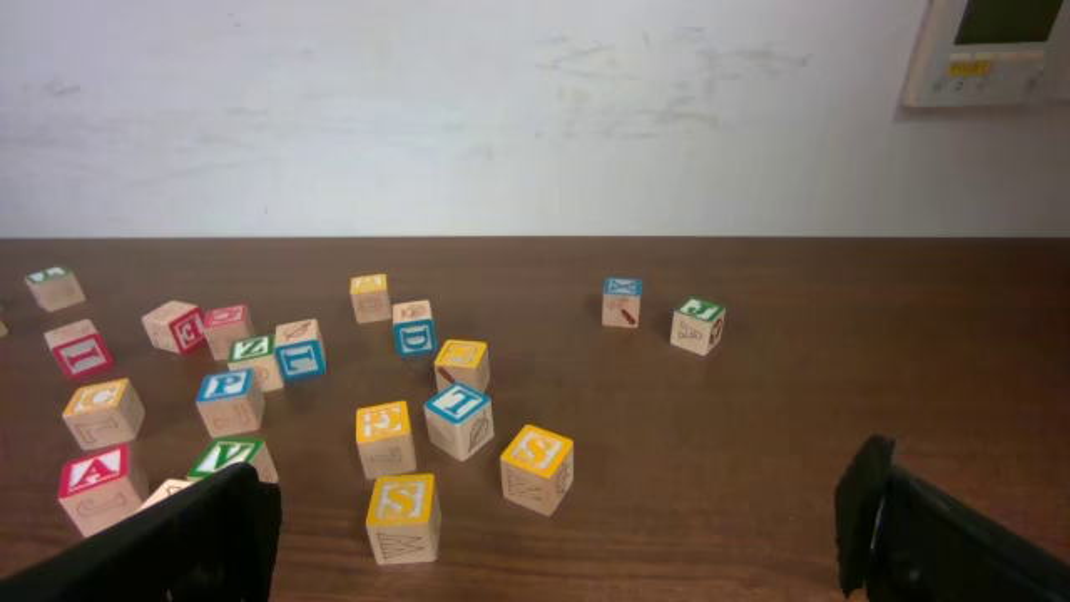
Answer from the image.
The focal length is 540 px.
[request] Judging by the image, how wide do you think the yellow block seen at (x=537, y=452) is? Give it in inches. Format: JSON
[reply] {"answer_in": 1.2}
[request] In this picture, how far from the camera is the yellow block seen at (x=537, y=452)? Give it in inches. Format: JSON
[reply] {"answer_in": 11.5}
